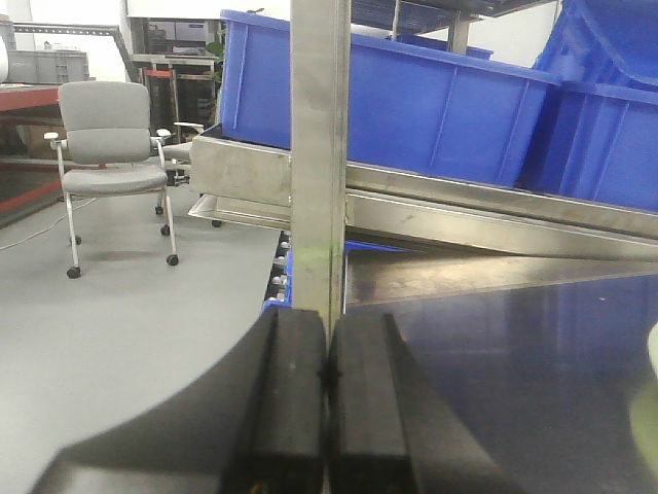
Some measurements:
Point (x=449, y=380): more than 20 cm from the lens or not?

Yes

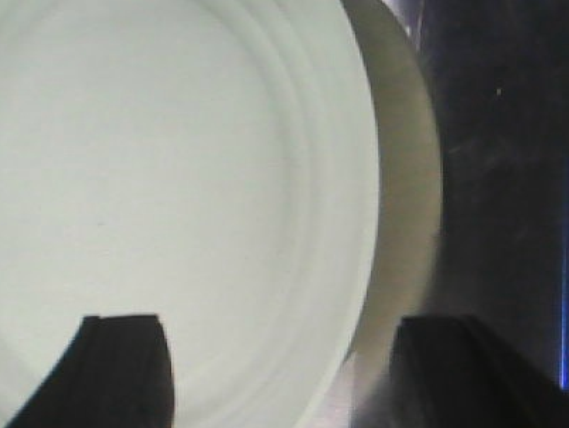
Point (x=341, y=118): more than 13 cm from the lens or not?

Yes

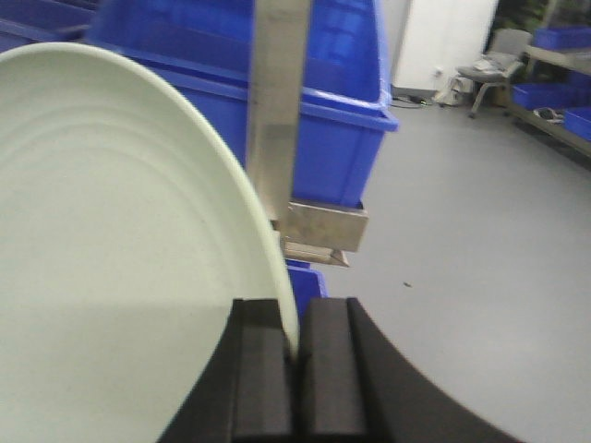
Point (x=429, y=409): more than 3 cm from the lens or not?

Yes

